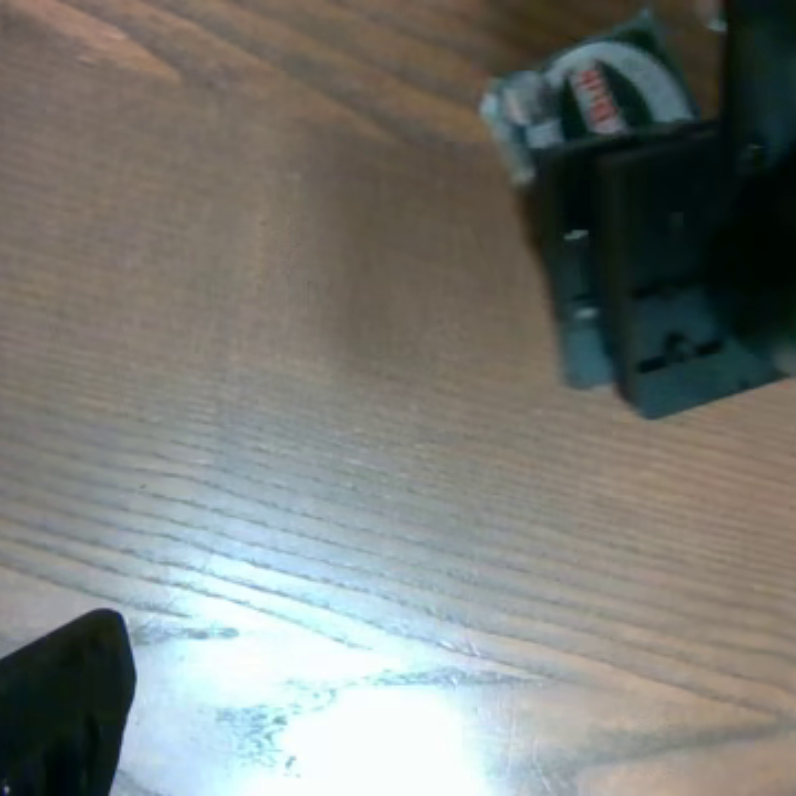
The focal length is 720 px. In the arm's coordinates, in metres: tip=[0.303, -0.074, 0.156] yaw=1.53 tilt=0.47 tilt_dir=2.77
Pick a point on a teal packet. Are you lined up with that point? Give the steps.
Teal packet: at (606, 89)
Where the gripper would land: (398, 487)
Gap right in the image: about 0.067 m
Gap up in the image: about 0.136 m
Image right, in the arm's axes = (cos(yaw), sin(yaw)) = (cos(1.53), sin(1.53)) = (0.041, 0.999)
Image up, in the arm's axes = (-sin(yaw), cos(yaw)) = (-0.999, 0.041)
Move = gap right * image right + gap up * image up = 0.067 * (0.041, 0.999) + 0.136 * (-0.999, 0.041) = (-0.133, 0.073) m
Target = tip + move = (0.303, -0.074) + (-0.133, 0.073) = (0.170, -0.001) m
Length of the move = sqrt((-0.133)^2 + 0.073^2) = 0.152 m
Lined up (within 0.02 m)? 0.152 >= 0.02, so no
